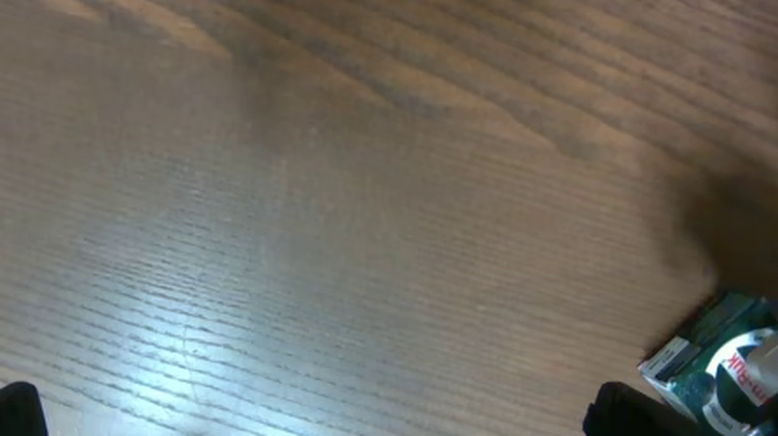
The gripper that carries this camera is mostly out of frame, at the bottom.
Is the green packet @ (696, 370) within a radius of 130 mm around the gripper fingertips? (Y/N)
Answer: N
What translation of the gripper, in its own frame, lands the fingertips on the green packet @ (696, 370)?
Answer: right 179 mm, down 106 mm, forward 131 mm
